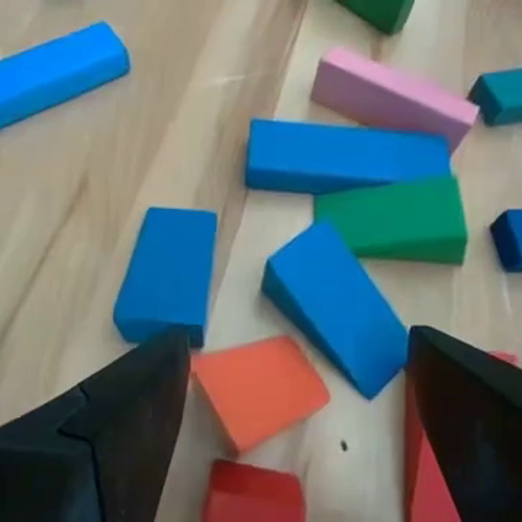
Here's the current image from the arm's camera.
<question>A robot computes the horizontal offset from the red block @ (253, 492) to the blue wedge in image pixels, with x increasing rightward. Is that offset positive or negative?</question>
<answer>Positive</answer>
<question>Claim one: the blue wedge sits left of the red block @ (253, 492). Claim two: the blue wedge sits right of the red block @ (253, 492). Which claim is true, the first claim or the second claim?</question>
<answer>The second claim</answer>
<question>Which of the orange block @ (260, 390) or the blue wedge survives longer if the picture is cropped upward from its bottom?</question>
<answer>The blue wedge</answer>
